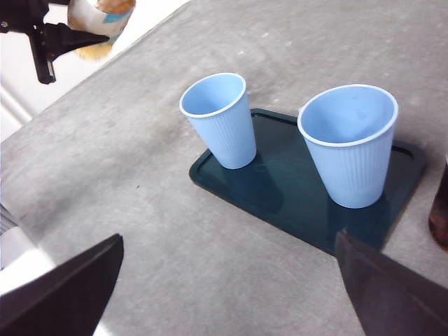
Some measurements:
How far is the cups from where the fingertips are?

24.9 cm

